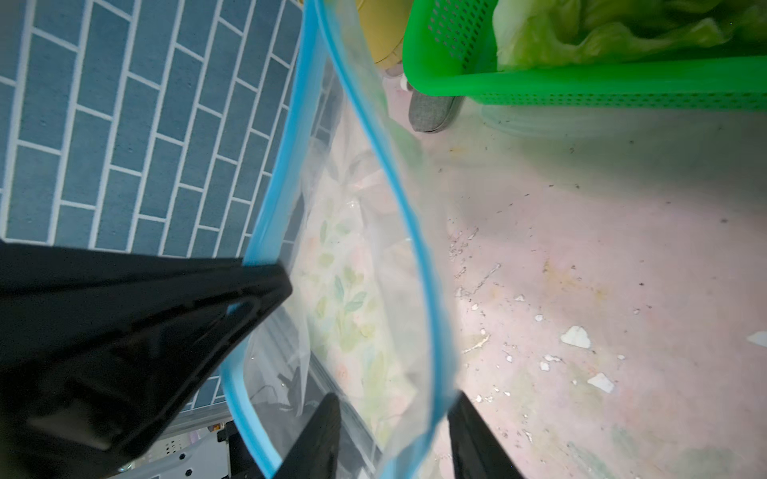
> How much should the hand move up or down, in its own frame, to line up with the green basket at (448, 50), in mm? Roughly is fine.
139mm up
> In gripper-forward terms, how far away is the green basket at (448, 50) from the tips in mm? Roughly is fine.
308mm
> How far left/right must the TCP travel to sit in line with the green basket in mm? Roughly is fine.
68mm right
